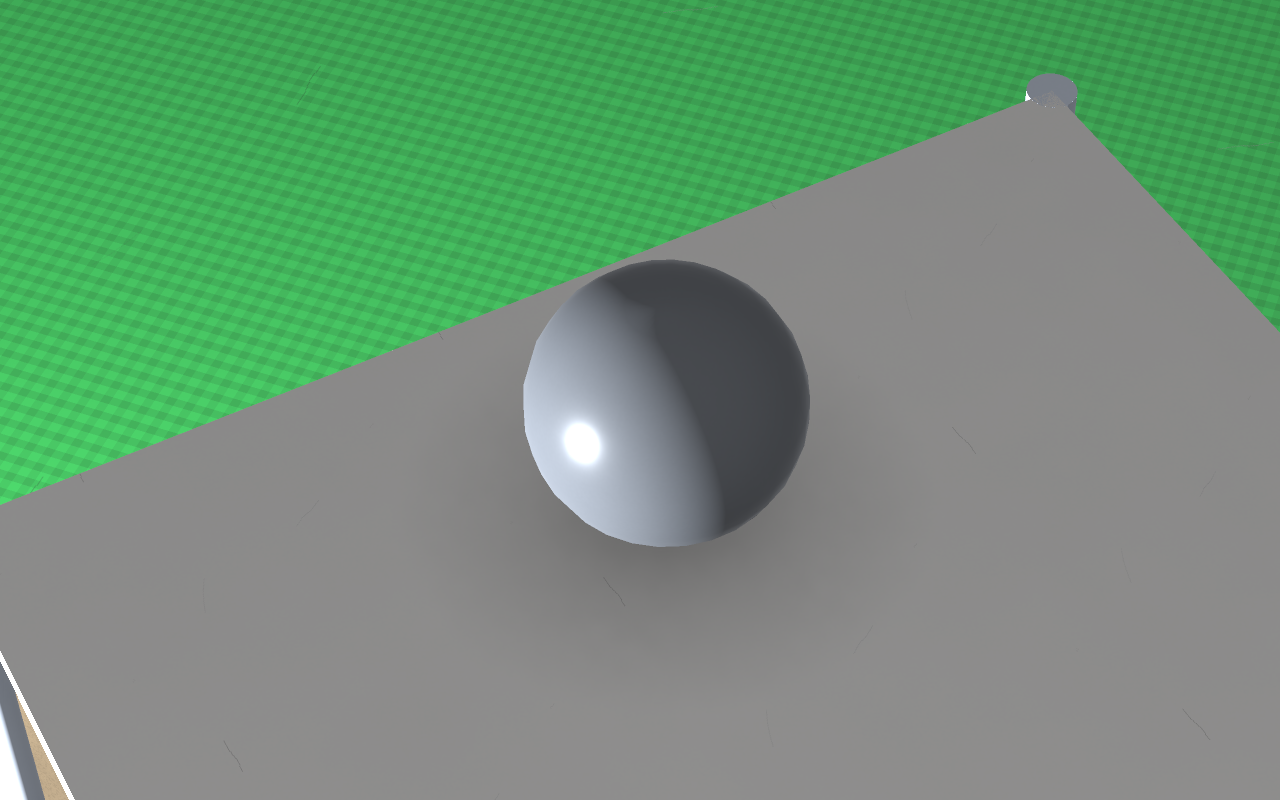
Q1. Is pixel (13, 173) further away from the camera than pixel (1020, 383)?
A1. yes

Q2. camera to the ball near (666, 403) distance pls
A2. approx. 667 millimetres

Q3. Say whether pixel (504, 577) is located less than 1300 millimetres from the camera that shot this.
A3. yes

Q4. What is the direct line distance between pixel (504, 577) and the ball near (666, 403)?
A4. approx. 70 millimetres

Q5. Determine whether pixel (192, 125) is located at a distance greater than 3000 millimetres from the camera.
A5. no

Q6. Compute the depth of pixel (953, 664) in camera coordinates.
A6. approx. 691 millimetres

Q7. Estimate the true distance between pixel (192, 125) and pixel (953, 664).
A7. approx. 994 millimetres

Q8. If I'm looking through this camera, how far away is pixel (1211, 719)?
A8. approx. 680 millimetres

